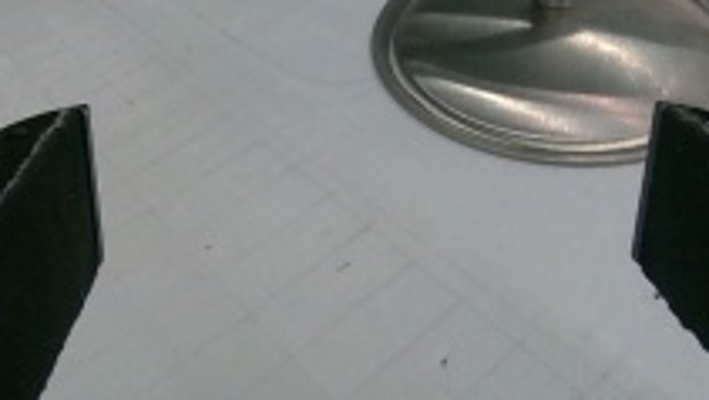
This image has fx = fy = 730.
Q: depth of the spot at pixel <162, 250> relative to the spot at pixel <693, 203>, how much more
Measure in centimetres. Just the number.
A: 14.1
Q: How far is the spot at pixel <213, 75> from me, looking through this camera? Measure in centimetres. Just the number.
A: 29.9
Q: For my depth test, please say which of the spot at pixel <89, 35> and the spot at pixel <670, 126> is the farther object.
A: spot at pixel <89, 35>
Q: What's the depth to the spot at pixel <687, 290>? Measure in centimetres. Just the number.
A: 9.9
